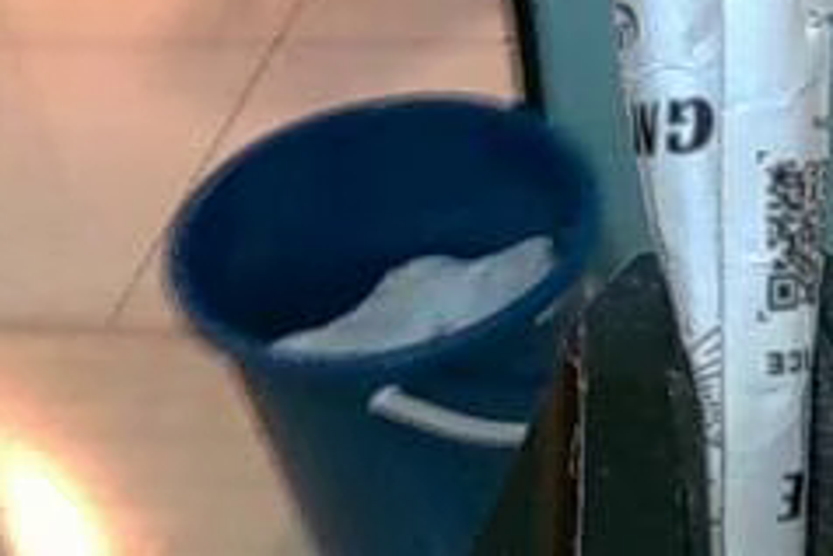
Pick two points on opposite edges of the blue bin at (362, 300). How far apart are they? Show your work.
Physical size ~ 28.3 cm
Endpoints: (284, 470), (457, 99)
Apparent size = sqrt((457 - 284)**2 + (470 - 99)**2) = 409 px
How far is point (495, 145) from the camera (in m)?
1.029
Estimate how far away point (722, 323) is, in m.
0.081
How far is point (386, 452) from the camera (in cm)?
87.7
